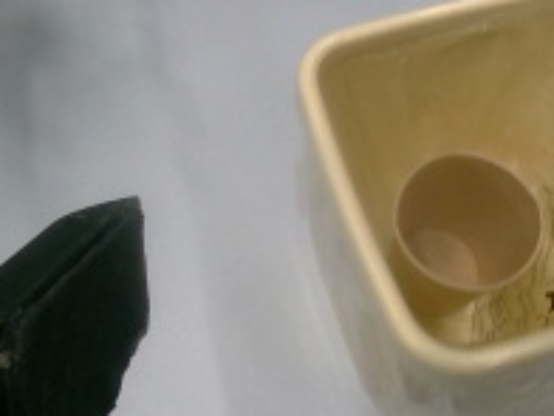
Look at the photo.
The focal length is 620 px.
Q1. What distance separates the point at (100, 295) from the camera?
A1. 80 mm

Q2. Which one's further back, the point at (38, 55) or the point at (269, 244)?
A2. the point at (38, 55)

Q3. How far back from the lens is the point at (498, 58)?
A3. 301 mm

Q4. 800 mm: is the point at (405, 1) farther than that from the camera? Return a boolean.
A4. false

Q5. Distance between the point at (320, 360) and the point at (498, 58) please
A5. 190 mm

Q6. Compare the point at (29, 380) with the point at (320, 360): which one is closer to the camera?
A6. the point at (29, 380)

